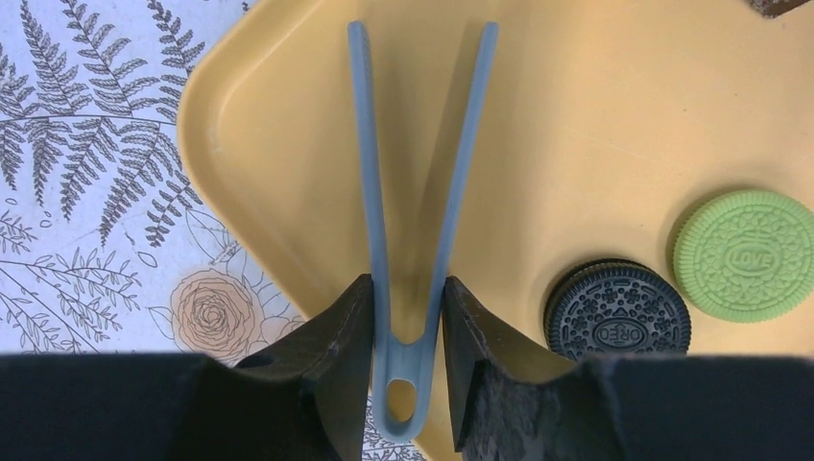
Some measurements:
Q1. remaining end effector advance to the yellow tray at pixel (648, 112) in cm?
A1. 3.7

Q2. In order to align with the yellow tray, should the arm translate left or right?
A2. right

